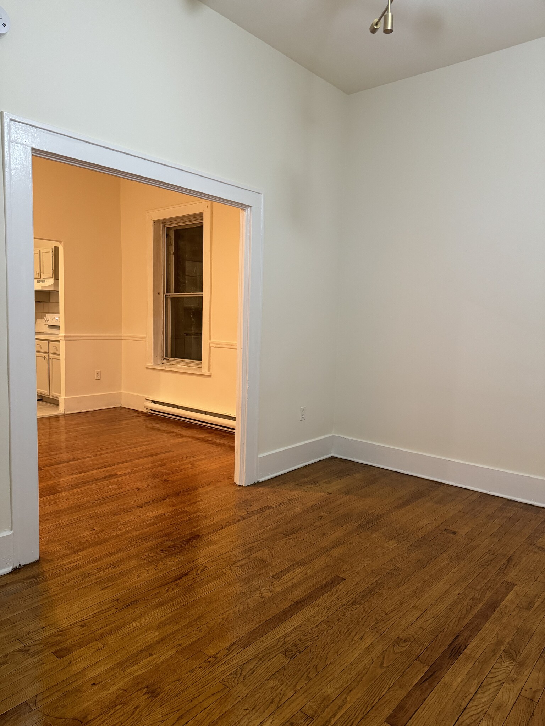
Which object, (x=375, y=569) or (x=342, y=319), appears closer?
(x=375, y=569)

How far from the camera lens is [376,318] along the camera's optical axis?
14.4 ft

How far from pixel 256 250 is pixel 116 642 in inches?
102

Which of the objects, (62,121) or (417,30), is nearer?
(62,121)

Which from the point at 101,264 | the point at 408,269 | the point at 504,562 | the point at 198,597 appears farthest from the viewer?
the point at 101,264

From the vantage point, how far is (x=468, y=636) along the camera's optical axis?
209 centimetres

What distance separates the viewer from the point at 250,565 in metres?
2.60

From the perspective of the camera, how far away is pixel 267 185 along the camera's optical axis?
376cm

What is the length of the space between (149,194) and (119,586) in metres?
4.96

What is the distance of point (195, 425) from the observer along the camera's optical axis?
5.75m

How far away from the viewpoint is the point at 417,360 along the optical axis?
4.15 metres

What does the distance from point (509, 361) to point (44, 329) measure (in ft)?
19.7

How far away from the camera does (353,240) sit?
451 centimetres

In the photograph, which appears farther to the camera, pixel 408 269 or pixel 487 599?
pixel 408 269

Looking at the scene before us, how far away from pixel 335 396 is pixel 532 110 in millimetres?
2655

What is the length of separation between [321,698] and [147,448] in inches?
131

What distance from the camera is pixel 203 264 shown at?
559cm

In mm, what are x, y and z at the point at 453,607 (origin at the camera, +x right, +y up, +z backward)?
(817, -1105, -2307)

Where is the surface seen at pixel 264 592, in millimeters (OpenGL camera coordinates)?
(-35, -1062, -2361)

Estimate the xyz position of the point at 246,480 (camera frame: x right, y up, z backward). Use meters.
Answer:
(-0.20, -0.87, -3.78)

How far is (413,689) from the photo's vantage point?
1774mm

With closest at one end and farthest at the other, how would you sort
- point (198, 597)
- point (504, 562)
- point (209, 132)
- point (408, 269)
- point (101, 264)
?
point (198, 597), point (504, 562), point (209, 132), point (408, 269), point (101, 264)

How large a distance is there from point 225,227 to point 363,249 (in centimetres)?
162
